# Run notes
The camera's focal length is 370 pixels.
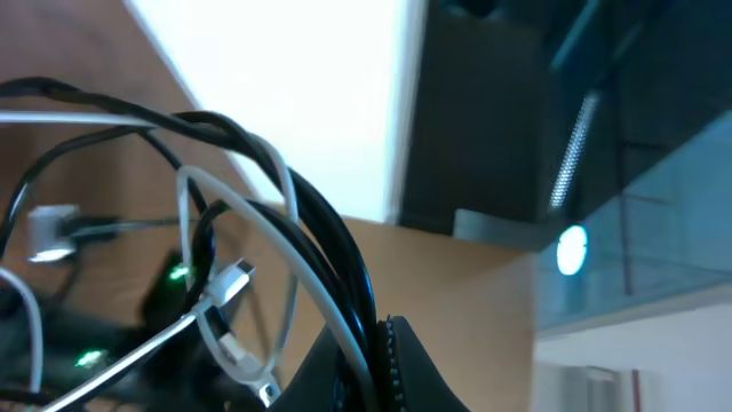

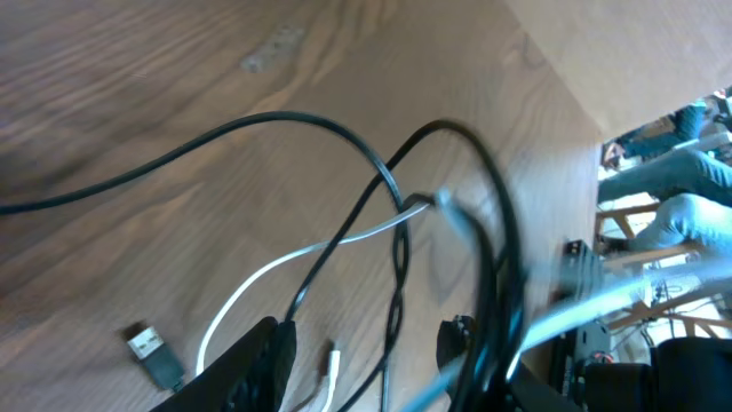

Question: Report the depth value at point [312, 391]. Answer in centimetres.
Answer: 25.0 centimetres

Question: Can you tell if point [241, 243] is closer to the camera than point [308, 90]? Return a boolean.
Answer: True

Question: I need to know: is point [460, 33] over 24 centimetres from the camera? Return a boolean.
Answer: True

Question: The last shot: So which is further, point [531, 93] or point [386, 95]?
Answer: Point [531, 93]

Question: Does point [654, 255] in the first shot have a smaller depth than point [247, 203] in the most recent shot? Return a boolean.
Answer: False

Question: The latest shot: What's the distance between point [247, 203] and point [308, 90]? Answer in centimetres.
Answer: 12.5 centimetres

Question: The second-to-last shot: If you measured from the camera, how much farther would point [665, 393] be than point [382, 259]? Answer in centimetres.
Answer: 102.3 centimetres

